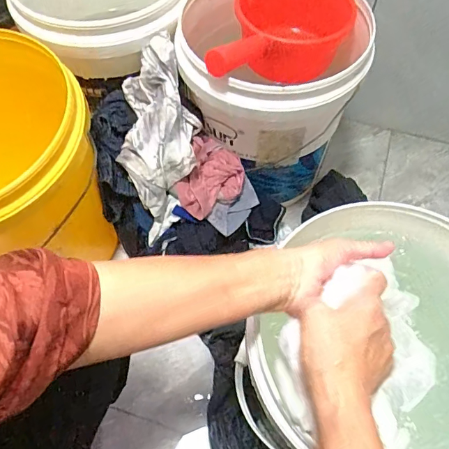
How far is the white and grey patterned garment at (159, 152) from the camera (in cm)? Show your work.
Endpoints: (166, 32), (151, 246)
Physical span ~ 33.5 cm
Span in the image = sqrt((166 - 151)**2 + (246 - 32)**2) = 215 px
Focal length ~ 430 px
Distance from the camera = focal length * physical span / span in the image = 430 * 33.5 / 215 = 67.0 cm
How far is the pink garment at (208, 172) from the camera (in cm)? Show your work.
Endpoints: (223, 146), (194, 217)
Physical span ~ 12.6 cm
Span in the image = sqrt((223 - 194)**2 + (217 - 146)**2) = 77 px
Distance from the camera = focal length * physical span / span in the image = 430 * 12.6 / 77 = 70.4 cm
